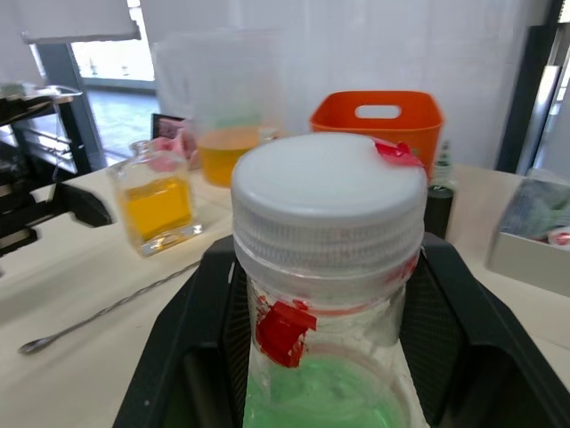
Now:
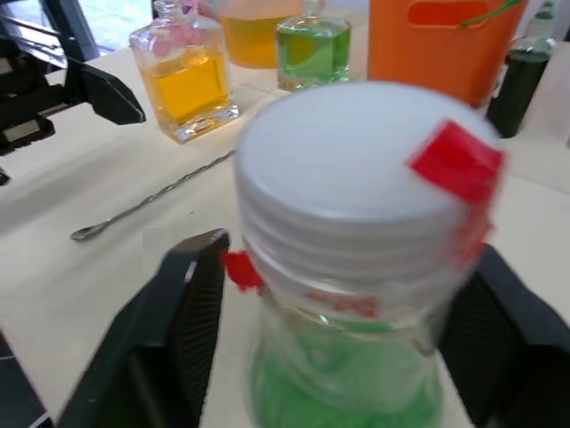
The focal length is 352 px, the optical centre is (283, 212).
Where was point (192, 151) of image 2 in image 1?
[153, 264]
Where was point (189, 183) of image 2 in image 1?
[143, 296]
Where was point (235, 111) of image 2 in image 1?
[199, 228]
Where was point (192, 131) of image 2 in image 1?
[157, 246]
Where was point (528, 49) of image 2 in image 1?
[435, 188]
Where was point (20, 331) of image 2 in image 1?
out of view
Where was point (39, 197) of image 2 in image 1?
[2, 306]
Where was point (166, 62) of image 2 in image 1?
[138, 189]
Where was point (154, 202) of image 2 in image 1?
[107, 315]
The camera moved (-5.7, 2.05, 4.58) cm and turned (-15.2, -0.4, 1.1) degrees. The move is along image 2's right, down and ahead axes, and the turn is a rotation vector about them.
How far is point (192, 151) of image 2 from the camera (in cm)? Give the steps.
Same point in image 1: (153, 264)
Lens distortion: small
Without the rotation = (153, 264) rotated by (15.2, 0.4, -1.1) degrees = (157, 172)
Disparity in x = 157 - 192 = -35 px
Pixels from centre = 157 - 283 = -126 px
Depth = (focal length * move right - pixels from centre * move ahead) / disparity = (352 * (-5.7) - (-126) * 4.58) / (-35) = (-2006.4 - (-577.08)) / (-35) = -1429.32 / (-35) = 40.8 cm
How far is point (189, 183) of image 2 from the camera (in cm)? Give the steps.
Same point in image 1: (143, 296)
Lens distortion: small
Without the rotation = (143, 296) rotated by (15.2, 0.4, -1.1) degrees = (150, 204)
Disparity in x = 150 - 189 = -39 px
Pixels from centre = 150 - 283 = -133 px
Depth = (focal length * move right - pixels from centre * move ahead) / disparity = (352 * (-5.7) - (-133) * 4.58) / (-39) = (-2006.4 - (-609.14)) / (-39) = -1397.26 / (-39) = 35.8 cm
